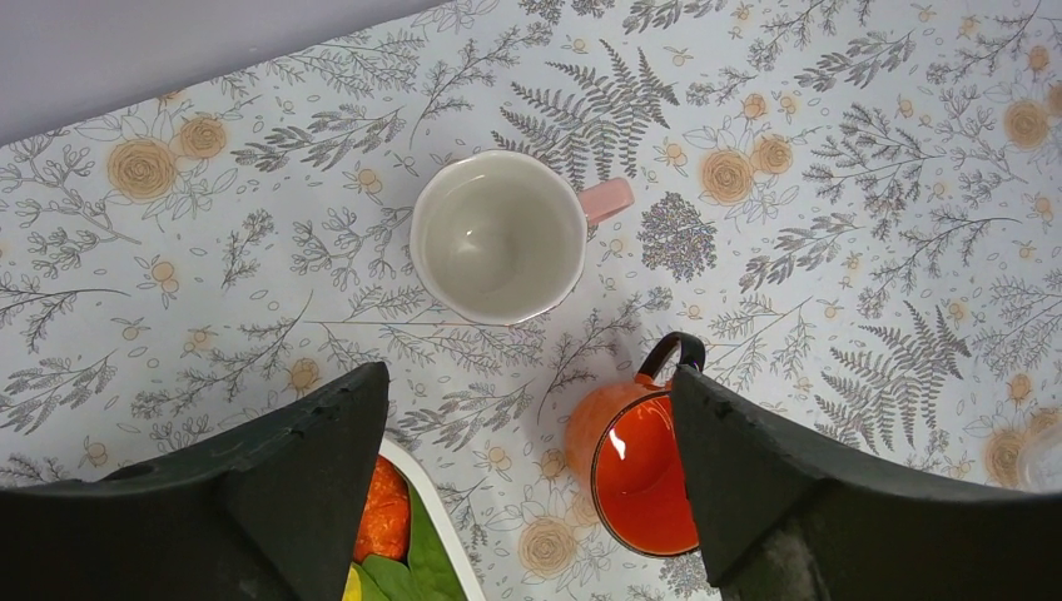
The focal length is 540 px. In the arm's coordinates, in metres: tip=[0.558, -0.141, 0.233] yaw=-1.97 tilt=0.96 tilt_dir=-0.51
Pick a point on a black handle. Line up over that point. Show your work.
Black handle: at (680, 341)
Going straight down, the gripper lands at: (481, 357)
Error right in the picture ~ 0.115 m
Error up in the picture ~ 0.011 m
Picture right, in the arm's axes = (cos(yaw), sin(yaw)) = (cos(-1.97), sin(-1.97)) = (-0.389, -0.921)
Picture up, in the arm's axes = (-sin(yaw), cos(yaw)) = (0.921, -0.389)
Move = error right * picture right + error up * picture up = 0.115 * (-0.389, -0.921) + 0.011 * (0.921, -0.389) = (-0.035, -0.110) m
New position = tip + move = (0.558, -0.141) + (-0.035, -0.110) = (0.523, -0.251) m
Distance to move = sqrt((-0.035)**2 + (-0.110)**2) = 0.115 m
Lined up already (within 0.02 m)? 0.115 >= 0.02, so no
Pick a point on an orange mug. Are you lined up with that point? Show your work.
Orange mug: at (621, 447)
Going straight down, the gripper lands at: (481, 357)
Error right in the picture ~ 0.096 m
Error up in the picture ~ -0.062 m
Picture right, in the arm's axes = (cos(yaw), sin(yaw)) = (cos(-1.97), sin(-1.97)) = (-0.389, -0.921)
Picture up, in the arm's axes = (-sin(yaw), cos(yaw)) = (0.921, -0.389)
Move = error right * picture right + error up * picture up = 0.096 * (-0.389, -0.921) + (-0.062) * (0.921, -0.389) = (-0.094, -0.064) m
New position = tip + move = (0.558, -0.141) + (-0.094, -0.064) = (0.464, -0.205) m
Distance to move = sqrt((-0.094)**2 + (-0.064)**2) = 0.114 m
Lined up (within 0.02 m)? 0.114 >= 0.02, so no
